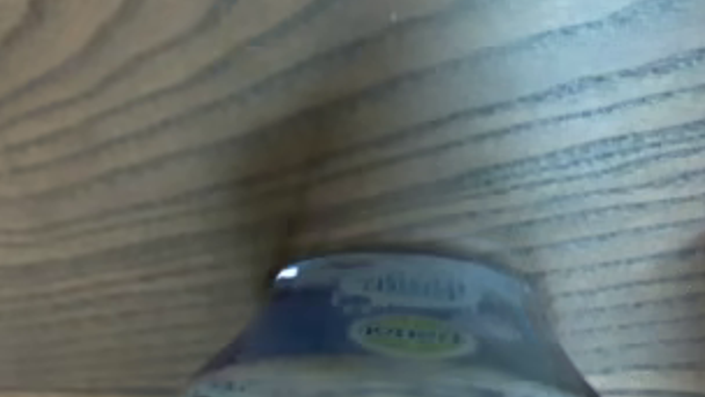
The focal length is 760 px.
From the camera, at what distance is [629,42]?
207 mm

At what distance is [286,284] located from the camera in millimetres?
219

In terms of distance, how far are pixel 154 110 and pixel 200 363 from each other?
0.078 metres

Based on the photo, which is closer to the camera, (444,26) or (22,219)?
(444,26)

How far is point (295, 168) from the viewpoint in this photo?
0.222m

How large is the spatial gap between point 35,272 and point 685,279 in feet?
0.637

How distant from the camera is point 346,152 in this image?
22.0 cm

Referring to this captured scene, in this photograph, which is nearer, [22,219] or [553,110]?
[553,110]

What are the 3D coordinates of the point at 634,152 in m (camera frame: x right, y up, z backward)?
(0.080, 0.013, -0.211)

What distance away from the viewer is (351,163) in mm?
220

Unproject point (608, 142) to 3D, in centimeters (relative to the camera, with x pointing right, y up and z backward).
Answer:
(7.2, 1.6, -21.1)

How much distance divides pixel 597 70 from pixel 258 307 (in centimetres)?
12.0

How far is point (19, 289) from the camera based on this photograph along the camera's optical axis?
0.237m

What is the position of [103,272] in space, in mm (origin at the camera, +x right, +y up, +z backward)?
(-76, -23, -233)

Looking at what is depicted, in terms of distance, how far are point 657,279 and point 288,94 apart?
0.119 m

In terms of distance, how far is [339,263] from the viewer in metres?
0.221

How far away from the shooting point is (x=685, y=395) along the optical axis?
21.9 centimetres

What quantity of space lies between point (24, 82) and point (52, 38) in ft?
0.053

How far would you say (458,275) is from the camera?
0.678 ft
